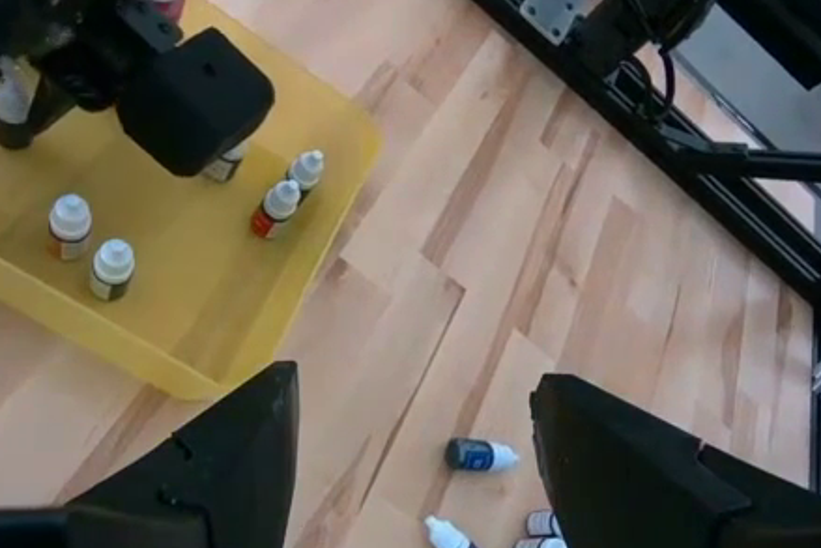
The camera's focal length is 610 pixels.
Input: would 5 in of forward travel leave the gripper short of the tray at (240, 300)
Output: yep
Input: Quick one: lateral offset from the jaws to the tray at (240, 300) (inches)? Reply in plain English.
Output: Approximately 3.3 in left.
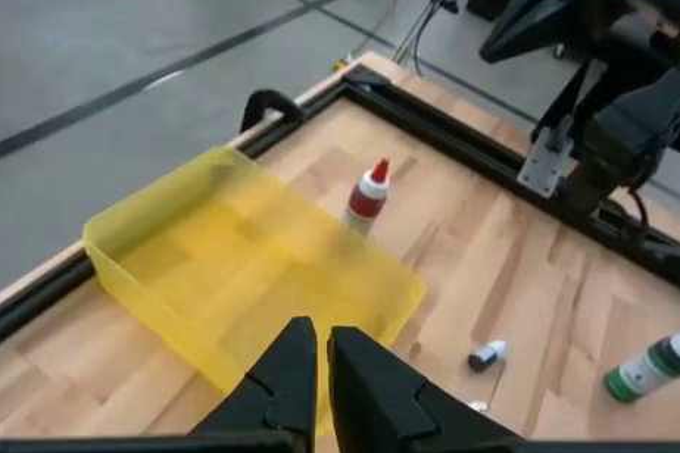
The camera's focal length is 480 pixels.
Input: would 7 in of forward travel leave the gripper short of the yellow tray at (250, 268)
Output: yep
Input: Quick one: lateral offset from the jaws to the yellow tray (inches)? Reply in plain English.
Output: Approximately 1.8 in left.
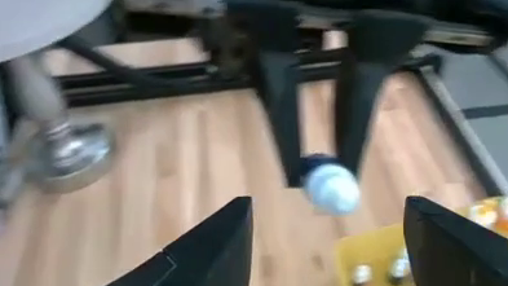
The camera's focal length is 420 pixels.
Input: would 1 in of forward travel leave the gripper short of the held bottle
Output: yep
